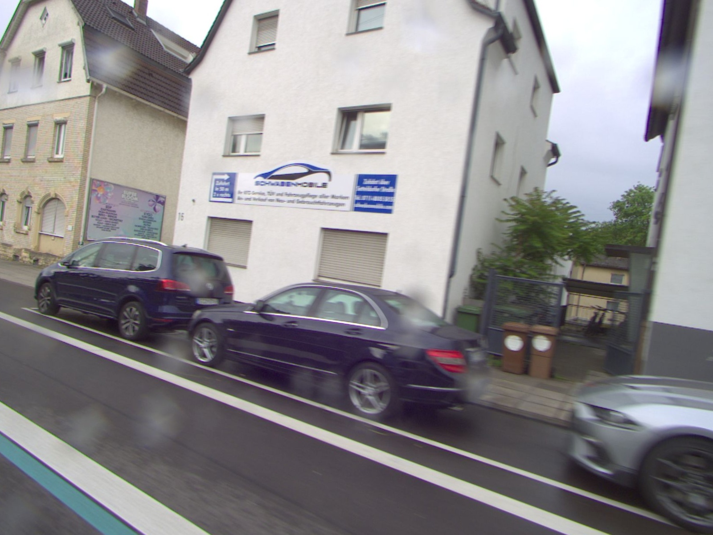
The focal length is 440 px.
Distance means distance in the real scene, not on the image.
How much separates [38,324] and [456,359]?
7.48 metres

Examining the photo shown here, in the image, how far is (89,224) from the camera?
1835 centimetres

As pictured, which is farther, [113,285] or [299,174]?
[299,174]

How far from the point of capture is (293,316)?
18.5ft

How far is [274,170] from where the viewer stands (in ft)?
40.3

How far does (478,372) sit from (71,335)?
654 cm

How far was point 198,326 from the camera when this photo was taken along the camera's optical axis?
21.5ft

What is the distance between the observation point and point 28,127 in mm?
20731

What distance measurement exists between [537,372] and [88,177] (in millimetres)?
18487

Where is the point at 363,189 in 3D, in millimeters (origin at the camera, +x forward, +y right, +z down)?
(10770, 157, -1813)

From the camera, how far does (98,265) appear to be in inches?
317

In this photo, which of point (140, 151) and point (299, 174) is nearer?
point (299, 174)

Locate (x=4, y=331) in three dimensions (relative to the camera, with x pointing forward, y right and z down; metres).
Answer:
(6.71, -5.62, 0.99)

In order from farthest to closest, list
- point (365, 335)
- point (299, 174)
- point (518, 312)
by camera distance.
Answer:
1. point (299, 174)
2. point (518, 312)
3. point (365, 335)

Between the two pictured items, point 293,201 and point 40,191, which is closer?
point 293,201

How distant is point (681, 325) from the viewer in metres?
7.59

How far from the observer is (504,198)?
42.0 ft

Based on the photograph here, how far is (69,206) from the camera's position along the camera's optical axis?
1824cm

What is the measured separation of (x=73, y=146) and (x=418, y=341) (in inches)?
768

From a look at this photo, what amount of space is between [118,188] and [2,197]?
28.1ft

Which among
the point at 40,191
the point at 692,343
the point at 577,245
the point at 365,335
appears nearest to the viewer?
the point at 365,335

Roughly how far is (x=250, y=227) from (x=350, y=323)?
7961 millimetres

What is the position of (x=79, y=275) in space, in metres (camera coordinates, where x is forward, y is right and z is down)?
(8.31, -5.42, 0.14)
